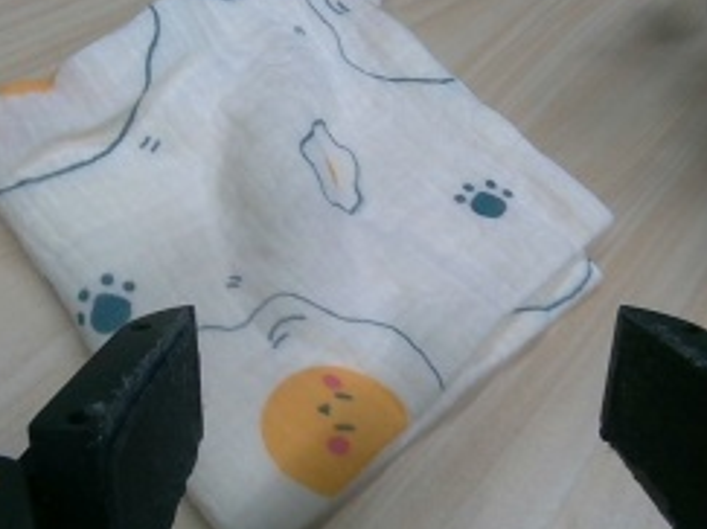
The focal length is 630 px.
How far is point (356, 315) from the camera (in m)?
0.170
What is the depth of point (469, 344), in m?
0.172
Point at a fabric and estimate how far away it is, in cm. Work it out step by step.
Position in the image: (251, 170)
Endpoints: (122, 30), (444, 409)
Apparent span = √((444 − 122)² + (409 − 30)²) = 497 px
True span ≈ 14.3 cm
Distance = focal length × true span ÷ apparent span = 630 × 14.3 ÷ 497 = 18.1 cm
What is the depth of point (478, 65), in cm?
24.8
